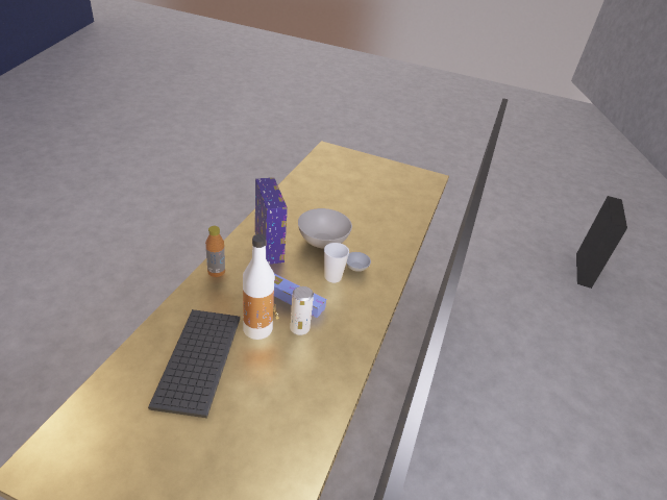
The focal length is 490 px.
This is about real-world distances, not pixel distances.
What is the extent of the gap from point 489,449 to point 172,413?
124.6 cm

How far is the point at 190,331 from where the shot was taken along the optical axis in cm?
123.1

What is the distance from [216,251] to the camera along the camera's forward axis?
1.36 meters

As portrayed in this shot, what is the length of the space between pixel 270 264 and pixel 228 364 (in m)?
0.39

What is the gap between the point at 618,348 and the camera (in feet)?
7.48

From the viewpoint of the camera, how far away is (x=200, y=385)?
1.11 meters

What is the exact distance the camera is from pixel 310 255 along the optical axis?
1544mm

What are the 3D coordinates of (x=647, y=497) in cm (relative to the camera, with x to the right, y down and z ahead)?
(111.2, 87.6, 172.1)

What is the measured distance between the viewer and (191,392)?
3.594 feet

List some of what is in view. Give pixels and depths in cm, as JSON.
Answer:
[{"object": "bottle", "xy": [257, 293], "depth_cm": 115.4}, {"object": "cup", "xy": [335, 264], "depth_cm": 140.0}, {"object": "keyboard", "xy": [196, 365], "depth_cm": 115.4}, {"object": "bowl", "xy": [357, 261], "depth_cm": 153.8}]

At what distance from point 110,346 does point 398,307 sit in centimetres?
127.5

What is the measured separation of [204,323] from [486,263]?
1852mm

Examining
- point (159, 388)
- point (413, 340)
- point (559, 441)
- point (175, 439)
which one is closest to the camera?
point (175, 439)

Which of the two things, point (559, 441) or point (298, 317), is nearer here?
point (298, 317)

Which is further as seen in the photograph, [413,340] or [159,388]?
[413,340]

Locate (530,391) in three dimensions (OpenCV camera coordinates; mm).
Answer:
(825, 590, 2032)

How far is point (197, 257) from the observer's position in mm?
2464

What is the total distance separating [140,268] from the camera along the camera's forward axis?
2.36m
